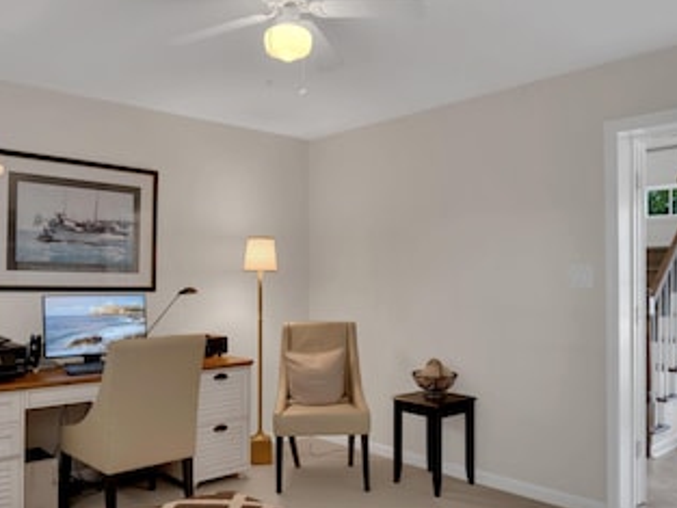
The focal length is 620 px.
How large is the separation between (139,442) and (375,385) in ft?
6.33

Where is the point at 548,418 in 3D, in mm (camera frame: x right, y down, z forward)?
(1193, 942, 3509)

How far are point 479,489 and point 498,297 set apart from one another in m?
1.16

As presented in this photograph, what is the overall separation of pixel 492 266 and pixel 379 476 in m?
1.50

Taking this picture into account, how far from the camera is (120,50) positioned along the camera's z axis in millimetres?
3098

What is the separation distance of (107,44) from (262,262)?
5.82 ft

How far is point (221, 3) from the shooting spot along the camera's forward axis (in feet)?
8.46

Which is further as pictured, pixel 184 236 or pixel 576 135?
pixel 184 236

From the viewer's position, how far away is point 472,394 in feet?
12.7

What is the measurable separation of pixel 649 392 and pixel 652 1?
2.80 m

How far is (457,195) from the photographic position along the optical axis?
4028 mm

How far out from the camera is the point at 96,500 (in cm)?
342

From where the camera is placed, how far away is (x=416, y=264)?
168 inches

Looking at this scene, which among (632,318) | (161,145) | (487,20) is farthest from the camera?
(161,145)

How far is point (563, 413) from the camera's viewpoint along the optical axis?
345 cm

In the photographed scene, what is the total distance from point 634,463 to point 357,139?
2821mm

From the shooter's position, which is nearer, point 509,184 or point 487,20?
point 487,20

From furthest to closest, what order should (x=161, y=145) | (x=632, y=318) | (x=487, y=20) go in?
(x=161, y=145) → (x=632, y=318) → (x=487, y=20)

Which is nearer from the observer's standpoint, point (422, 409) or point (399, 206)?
point (422, 409)

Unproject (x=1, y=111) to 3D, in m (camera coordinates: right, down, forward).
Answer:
(-1.90, -0.80, 3.49)

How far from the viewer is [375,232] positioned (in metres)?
4.55

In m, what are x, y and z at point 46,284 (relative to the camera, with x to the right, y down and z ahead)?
(-1.73, 0.18, 3.62)

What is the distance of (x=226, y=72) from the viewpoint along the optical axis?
343 centimetres
